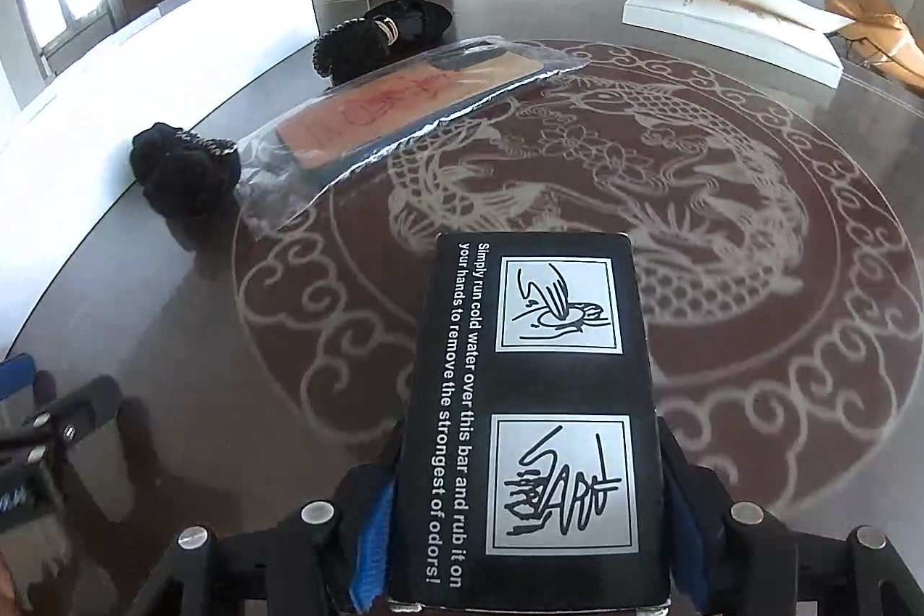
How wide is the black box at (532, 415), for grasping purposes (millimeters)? 55 mm
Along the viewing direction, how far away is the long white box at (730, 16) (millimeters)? 307 mm
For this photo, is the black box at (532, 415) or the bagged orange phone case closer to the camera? The black box
